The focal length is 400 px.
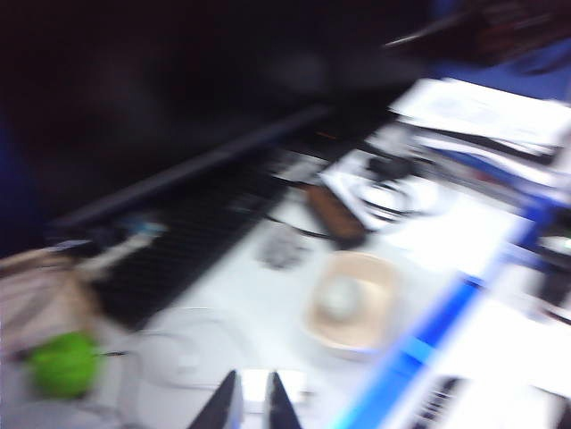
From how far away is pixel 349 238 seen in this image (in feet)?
2.378

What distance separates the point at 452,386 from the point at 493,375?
0.059 m

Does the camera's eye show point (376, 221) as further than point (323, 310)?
Yes

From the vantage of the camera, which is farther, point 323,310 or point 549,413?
point 323,310

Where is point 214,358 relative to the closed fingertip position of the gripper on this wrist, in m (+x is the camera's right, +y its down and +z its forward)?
(-0.103, 0.166, 0.485)

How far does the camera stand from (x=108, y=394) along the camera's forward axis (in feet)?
1.784

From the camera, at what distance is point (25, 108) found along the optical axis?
1.719 ft

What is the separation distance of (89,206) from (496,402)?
0.633m

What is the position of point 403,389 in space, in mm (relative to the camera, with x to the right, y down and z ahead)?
(142, 223, 523)

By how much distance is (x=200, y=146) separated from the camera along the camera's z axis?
0.737 metres

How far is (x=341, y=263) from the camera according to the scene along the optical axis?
0.670 m

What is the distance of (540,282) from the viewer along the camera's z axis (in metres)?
0.607

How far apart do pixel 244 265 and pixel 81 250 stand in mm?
282

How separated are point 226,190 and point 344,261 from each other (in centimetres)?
31.8

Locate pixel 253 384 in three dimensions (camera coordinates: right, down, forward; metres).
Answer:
(-0.052, 0.225, 0.542)

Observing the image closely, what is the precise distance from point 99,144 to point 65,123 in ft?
0.182

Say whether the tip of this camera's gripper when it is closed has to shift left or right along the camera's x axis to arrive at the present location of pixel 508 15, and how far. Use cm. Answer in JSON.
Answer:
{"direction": "right", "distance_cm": 19.1}

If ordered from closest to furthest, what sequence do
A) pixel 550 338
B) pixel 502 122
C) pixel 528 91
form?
pixel 550 338 < pixel 502 122 < pixel 528 91

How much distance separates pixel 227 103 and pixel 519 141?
579 millimetres

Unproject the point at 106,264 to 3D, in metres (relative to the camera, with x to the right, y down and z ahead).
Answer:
(-0.326, 0.086, 0.711)

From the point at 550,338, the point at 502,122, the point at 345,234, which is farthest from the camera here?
the point at 502,122

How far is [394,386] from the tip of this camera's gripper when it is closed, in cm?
48.9

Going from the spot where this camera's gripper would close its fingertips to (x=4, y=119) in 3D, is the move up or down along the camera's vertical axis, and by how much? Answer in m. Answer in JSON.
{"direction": "up", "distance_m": 0.159}

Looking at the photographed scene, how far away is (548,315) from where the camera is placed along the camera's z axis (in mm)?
597

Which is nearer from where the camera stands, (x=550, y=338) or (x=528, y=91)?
(x=550, y=338)

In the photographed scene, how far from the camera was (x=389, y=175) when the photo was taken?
912 mm

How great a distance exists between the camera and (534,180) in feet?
2.590
